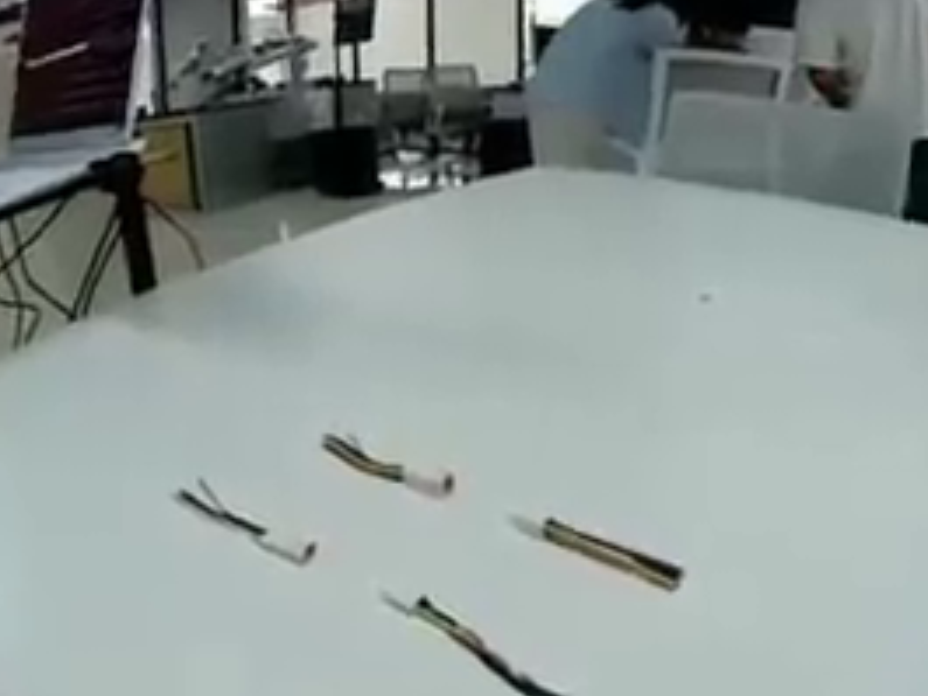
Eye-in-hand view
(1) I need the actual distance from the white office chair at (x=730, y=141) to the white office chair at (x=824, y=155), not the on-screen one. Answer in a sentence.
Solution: The 3D distance between the white office chair at (x=730, y=141) and the white office chair at (x=824, y=155) comes to 0.172 m.
